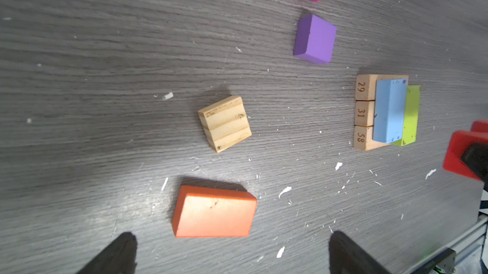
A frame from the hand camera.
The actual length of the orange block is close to 6.2 cm.
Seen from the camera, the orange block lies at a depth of 15.1 cm.
